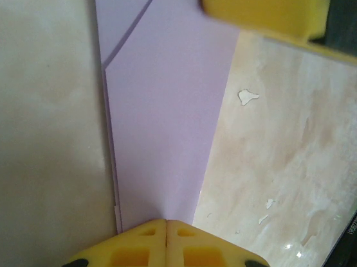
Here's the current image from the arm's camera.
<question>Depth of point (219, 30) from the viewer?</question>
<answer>3.7 inches</answer>
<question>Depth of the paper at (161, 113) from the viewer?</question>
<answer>3.3 inches</answer>
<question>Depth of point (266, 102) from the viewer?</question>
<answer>5.1 inches</answer>
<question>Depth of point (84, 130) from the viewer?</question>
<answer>2.6 inches</answer>
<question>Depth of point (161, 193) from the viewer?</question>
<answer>3.5 inches</answer>
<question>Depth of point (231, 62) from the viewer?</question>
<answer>4.1 inches</answer>
